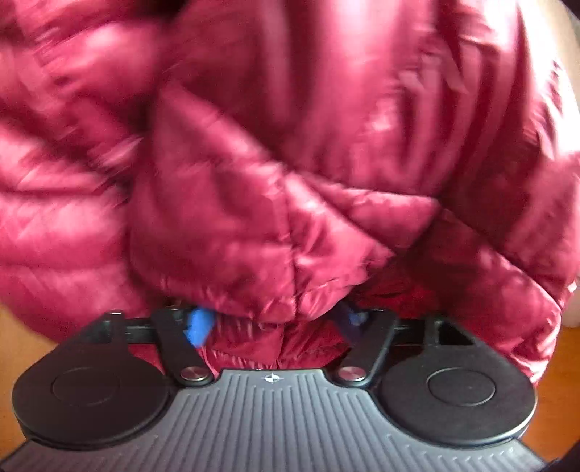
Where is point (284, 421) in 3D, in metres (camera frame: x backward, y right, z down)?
(-0.046, 0.000, 0.038)

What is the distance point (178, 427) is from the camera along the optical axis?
0.137 feet

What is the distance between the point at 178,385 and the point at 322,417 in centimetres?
3.6

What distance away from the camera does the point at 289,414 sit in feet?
0.156

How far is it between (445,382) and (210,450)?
54 millimetres

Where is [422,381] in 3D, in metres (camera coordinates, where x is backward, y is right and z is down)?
(-0.051, 0.033, 0.035)

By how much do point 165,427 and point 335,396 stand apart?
0.038 m

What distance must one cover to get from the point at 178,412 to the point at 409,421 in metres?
0.049

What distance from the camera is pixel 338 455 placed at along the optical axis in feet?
0.123

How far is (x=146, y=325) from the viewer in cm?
8.1

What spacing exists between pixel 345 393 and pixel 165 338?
5.4 cm

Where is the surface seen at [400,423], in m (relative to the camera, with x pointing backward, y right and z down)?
(-0.042, 0.024, 0.040)

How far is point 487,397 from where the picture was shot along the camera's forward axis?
41 millimetres

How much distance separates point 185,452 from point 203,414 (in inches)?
0.42

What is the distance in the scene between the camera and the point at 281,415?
0.155ft

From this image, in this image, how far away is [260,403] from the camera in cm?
5.0

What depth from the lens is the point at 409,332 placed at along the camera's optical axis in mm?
83

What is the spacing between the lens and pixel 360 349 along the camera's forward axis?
7.0cm
